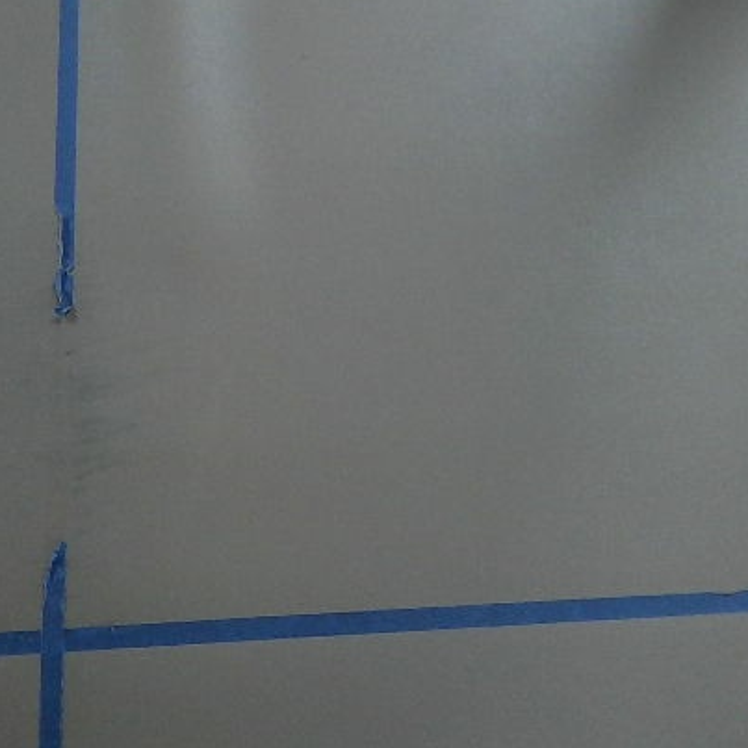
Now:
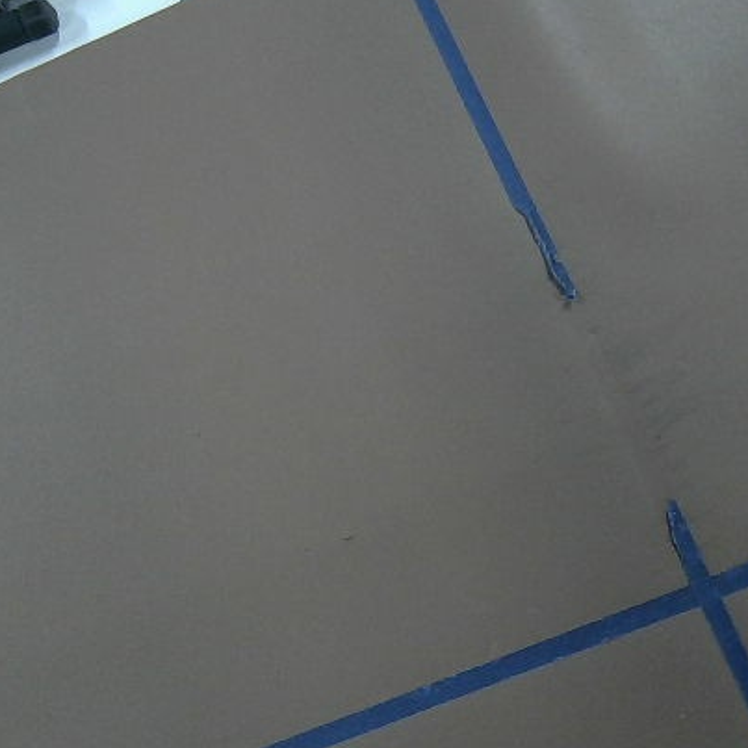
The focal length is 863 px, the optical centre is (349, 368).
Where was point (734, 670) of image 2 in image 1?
[41, 726]
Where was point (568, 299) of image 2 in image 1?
[61, 314]
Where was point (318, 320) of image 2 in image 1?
out of view
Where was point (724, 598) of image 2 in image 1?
[66, 653]
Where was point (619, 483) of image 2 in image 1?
[22, 508]
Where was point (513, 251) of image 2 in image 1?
[32, 248]
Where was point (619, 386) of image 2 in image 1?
[67, 415]
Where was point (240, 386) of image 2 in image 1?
out of view
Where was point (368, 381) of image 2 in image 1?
out of view
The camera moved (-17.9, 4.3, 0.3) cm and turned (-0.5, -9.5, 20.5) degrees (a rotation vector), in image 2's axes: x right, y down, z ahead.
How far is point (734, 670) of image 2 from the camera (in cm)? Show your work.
Match in image 1: (41, 726)
Lens distortion: small
With the camera's turn undone = (41, 726) rotated by (0.5, 9.5, -20.5) degrees = (329, 764)
Parallax in x = 329 - 734 = -405 px
Pixels from centre = 329 - 349 = -20 px
Depth = (focal length * move right - pixels from centre * move ahead) / parallax = (863 * (-17.9) - (-20) * 0.3) / (-405) = (-15447.7 - (-6)) / (-405) = -15441.7 / (-405) = 38.1 cm
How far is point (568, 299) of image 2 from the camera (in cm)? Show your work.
Match in image 1: (61, 314)
Lens distortion: small
With the camera's turn undone = (61, 314) rotated by (0.5, 9.5, -20.5) degrees = (208, 384)
Parallax in x = 208 - 568 = -360 px
Pixels from centre = 208 - 349 = -141 px
Depth = (focal length * move right - pixels from centre * move ahead) / parallax = (863 * (-17.9) - (-141) * 0.3) / (-360) = (-15447.7 - (-42.3)) / (-360) = -15405.4 / (-360) = 42.8 cm
